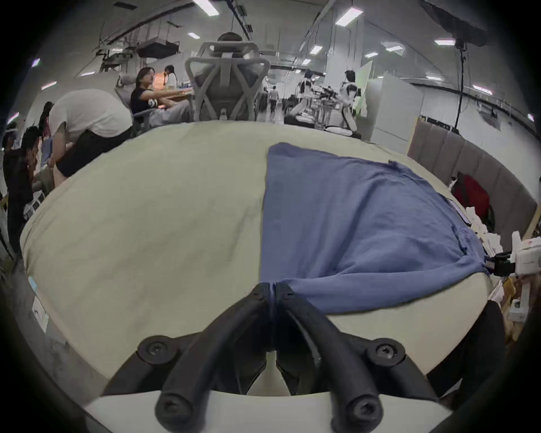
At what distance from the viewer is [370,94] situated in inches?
90.18

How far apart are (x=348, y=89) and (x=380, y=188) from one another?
9.359ft

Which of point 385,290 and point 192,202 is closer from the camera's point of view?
point 385,290

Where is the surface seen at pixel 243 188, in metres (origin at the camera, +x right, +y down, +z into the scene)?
(-0.044, -0.046, 0.254)

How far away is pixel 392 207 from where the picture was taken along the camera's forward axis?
244 mm

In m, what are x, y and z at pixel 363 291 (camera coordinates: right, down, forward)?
(0.097, 0.078, 0.139)

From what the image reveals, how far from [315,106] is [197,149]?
365.8 cm

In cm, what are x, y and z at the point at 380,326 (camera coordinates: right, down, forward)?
(11.8, 11.8, 11.9)

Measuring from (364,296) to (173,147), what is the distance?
0.596 meters

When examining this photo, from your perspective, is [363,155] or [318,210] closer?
[318,210]

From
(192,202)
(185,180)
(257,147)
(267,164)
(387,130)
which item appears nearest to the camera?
(192,202)

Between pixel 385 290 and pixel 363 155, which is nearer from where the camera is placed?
pixel 385 290

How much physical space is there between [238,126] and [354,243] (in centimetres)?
78.4

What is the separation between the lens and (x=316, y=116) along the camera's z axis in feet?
10.312

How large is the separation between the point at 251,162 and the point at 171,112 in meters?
1.390

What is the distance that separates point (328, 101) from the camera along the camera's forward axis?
9.126 feet

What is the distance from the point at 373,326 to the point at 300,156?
1.223 feet

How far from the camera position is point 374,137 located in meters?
2.424

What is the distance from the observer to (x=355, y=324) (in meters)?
0.125

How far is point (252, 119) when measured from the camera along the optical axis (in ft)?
3.508

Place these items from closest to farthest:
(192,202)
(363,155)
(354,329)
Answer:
(354,329) → (192,202) → (363,155)

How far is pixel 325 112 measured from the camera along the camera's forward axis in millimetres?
3001

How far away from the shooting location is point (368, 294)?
0.137 meters
